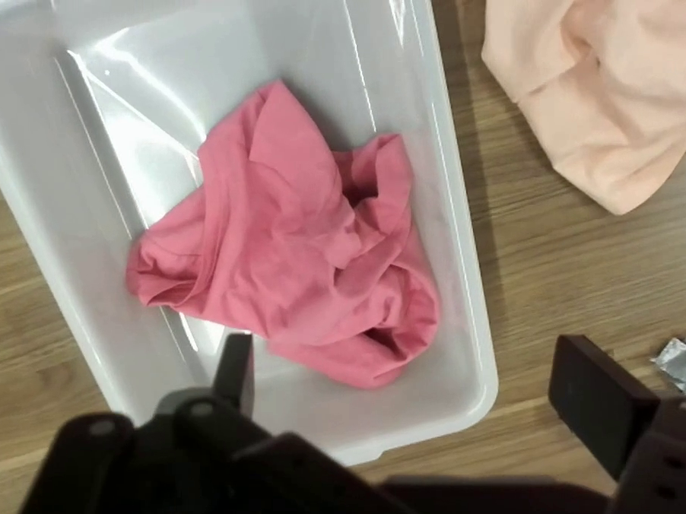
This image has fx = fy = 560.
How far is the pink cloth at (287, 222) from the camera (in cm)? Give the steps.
Actual size ≈ 18.9 cm
Edges: (200, 188), (433, 280)
Size in the image = sqrt((433 - 200)^2 + (280 - 188)^2) = 251 px
Distance = focal length * actual size / size in the image = 560 * 18.9 / 251 = 42.2 cm
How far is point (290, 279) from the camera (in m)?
0.425
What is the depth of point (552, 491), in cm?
9.4
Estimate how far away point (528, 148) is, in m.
0.436
